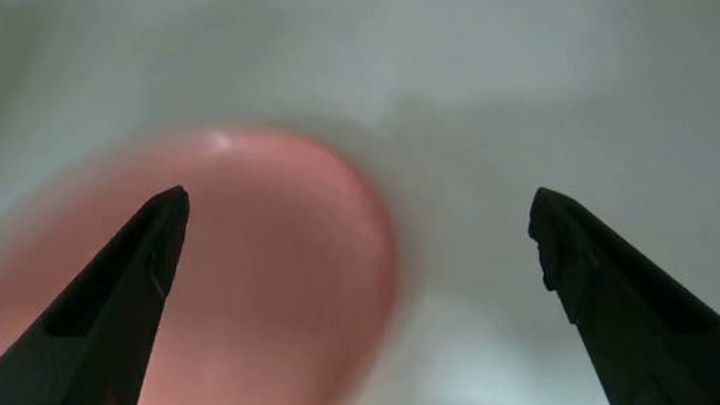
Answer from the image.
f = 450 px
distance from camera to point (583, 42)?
The depth is 17.4 cm.
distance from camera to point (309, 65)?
The depth is 23.0 cm.
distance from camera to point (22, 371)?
The depth is 6.2 cm.
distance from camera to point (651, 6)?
The depth is 17.4 cm.
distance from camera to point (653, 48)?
The depth is 16.2 cm.
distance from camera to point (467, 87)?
The depth is 18.7 cm.
